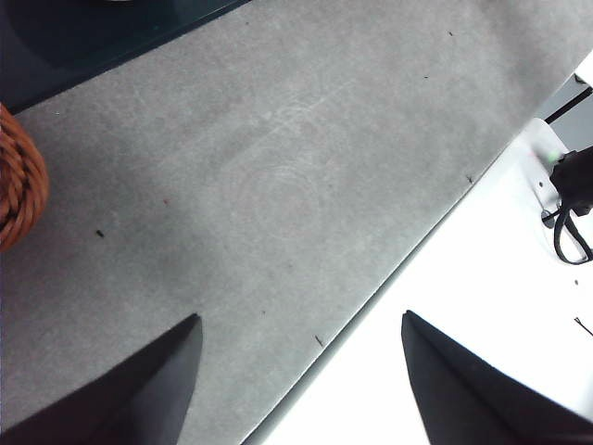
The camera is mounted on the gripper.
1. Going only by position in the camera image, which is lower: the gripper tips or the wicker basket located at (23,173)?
The gripper tips.
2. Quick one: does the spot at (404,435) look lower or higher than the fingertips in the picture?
Lower.
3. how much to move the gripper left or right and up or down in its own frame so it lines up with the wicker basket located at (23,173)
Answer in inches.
4.9 in left; 1.0 in up.
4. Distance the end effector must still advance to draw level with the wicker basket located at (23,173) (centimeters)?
7.6 cm.
